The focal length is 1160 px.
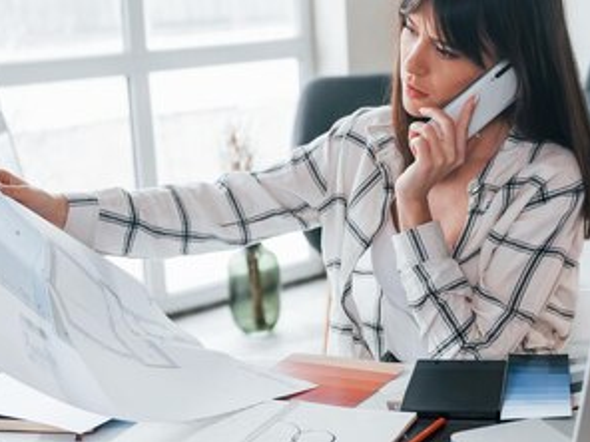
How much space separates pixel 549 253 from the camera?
145 centimetres

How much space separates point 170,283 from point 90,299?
2.81 metres

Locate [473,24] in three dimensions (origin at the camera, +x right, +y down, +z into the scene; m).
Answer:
(0.23, -0.25, 1.47)

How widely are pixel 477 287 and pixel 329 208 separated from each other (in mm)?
281

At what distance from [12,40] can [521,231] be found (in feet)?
7.74

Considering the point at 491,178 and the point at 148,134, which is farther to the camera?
the point at 148,134

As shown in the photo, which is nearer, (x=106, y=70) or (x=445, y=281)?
(x=445, y=281)

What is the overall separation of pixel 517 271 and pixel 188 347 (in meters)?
0.45

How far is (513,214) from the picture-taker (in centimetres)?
148

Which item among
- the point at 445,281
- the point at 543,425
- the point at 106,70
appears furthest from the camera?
the point at 106,70

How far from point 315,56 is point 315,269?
788 mm

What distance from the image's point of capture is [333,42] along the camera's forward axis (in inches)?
165

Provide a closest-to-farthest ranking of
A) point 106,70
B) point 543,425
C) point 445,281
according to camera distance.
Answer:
point 543,425 → point 445,281 → point 106,70

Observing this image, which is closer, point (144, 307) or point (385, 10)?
point (144, 307)

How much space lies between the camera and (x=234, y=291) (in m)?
3.56

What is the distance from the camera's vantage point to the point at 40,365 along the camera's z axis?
1124mm

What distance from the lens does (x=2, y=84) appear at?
3450 millimetres

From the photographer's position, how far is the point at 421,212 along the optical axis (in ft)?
4.85

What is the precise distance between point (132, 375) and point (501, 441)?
362 millimetres

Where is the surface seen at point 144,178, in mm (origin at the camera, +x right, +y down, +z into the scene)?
(-490, -140, 3841)

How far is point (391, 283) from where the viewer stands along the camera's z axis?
1562 mm

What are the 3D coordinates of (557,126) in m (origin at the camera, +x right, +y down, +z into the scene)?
(0.36, -0.13, 1.56)

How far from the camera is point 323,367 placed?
4.47 ft
